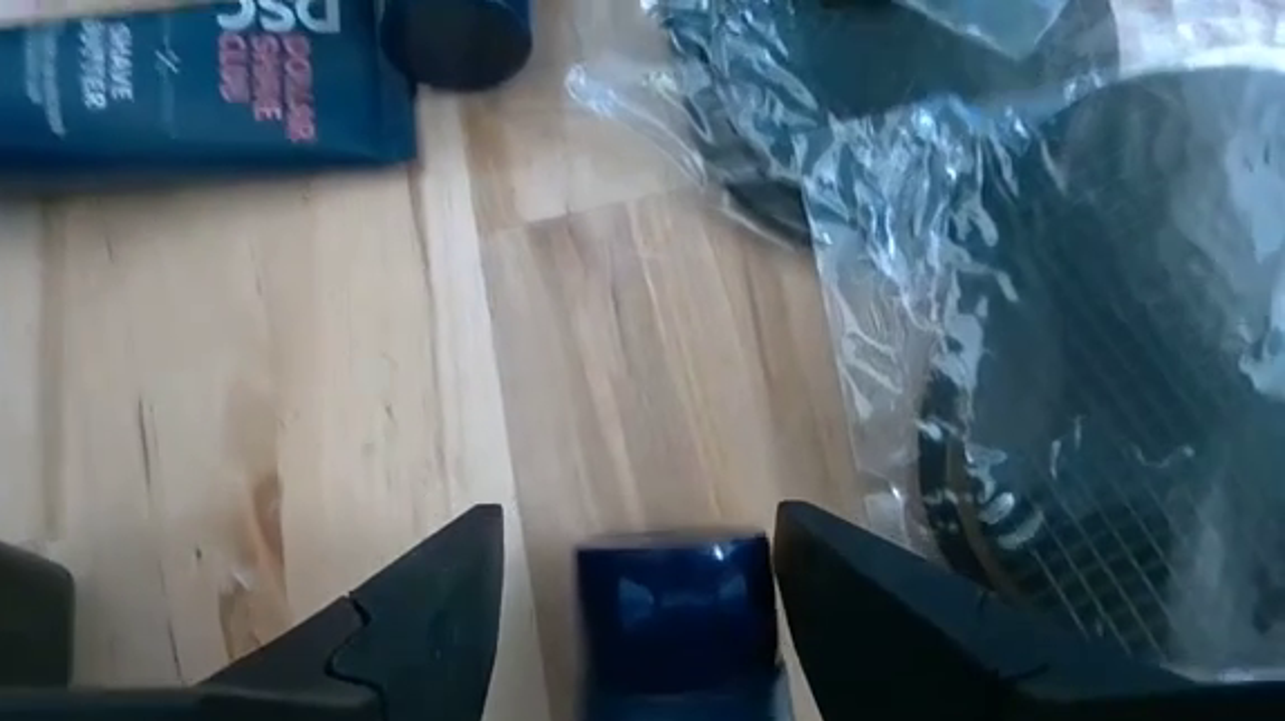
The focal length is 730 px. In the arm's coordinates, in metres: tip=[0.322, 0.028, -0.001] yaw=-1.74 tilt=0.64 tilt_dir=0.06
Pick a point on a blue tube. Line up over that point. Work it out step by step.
Blue tube: pixel (679, 650)
Where the gripper would land: (654, 526)
Offset right in the picture ≈ 0.004 m
Offset up in the picture ≈ -0.017 m
Picture right, in the arm's axes = (cos(yaw), sin(yaw)) = (cos(-1.74), sin(-1.74)) = (-0.168, -0.986)
Picture up, in the arm's axes = (-sin(yaw), cos(yaw)) = (0.986, -0.168)
Move = offset right * picture right + offset up * picture up = 0.004 * (-0.168, -0.986) + (-0.017) * (0.986, -0.168) = (-0.017, -0.001) m
New position = tip + move = (0.322, 0.028) + (-0.017, -0.001) = (0.305, 0.027) m
Length of the move = sqrt((-0.017)^2 + (-0.001)^2) = 0.017 m
Lined up before moving (within 0.02 m)? 0.017 < 0.02, so yes
